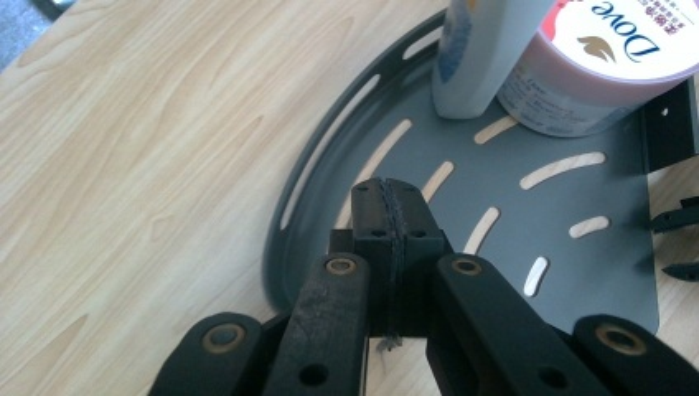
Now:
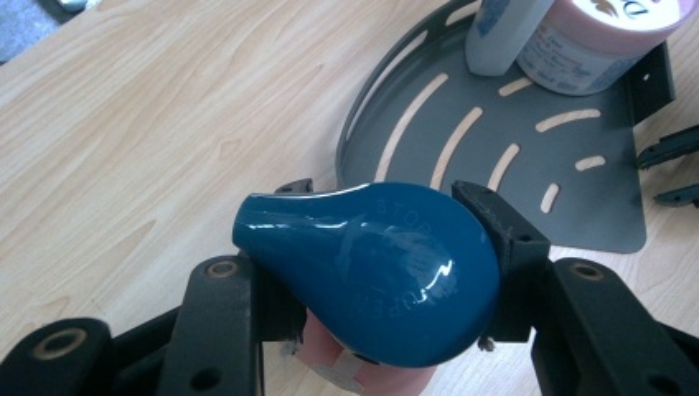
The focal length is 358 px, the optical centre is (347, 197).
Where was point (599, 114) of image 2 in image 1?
[602, 159]
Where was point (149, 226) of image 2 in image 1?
[81, 322]
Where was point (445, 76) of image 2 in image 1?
[409, 123]
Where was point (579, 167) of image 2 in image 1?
[574, 233]
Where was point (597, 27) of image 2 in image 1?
[586, 76]
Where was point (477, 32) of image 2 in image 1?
[439, 75]
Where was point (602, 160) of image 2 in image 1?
[605, 222]
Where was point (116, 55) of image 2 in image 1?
[40, 120]
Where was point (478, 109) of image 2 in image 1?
[449, 164]
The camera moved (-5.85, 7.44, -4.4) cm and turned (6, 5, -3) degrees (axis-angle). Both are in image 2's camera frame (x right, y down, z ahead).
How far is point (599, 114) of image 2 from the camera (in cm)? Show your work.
Match in image 1: (602, 159)
Lens distortion: small
Without the rotation = (602, 159) rotated by (-6, -5, 3) degrees = (557, 209)
Disparity in y = 209 - 114 = 95 px
Pixels from centre = 209 - 197 = 12 px
Depth = (focal length · move down - pixels from centre · move ahead) / disparity = (358 · 7.44 - 12 · (-4.4)) / 95 = (2663.52 - (-52.8)) / 95 = 2716.32 / 95 = 28.6 cm
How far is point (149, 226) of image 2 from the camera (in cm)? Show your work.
Match in image 1: (81, 322)
Lens distortion: small
Without the rotation = (81, 322) rotated by (-6, -5, 3) degrees = (7, 360)
Disparity in x = 7 - 149 = -142 px
Pixels from centre = 7 - 347 = -340 px
Depth = (focal length · move right - pixels from centre · move ahead) / disparity = (358 · (-5.85) - (-340) · (-4.4)) / (-142) = (-2094.3 - 1496) / (-142) = -3590.3 / (-142) = 25.3 cm
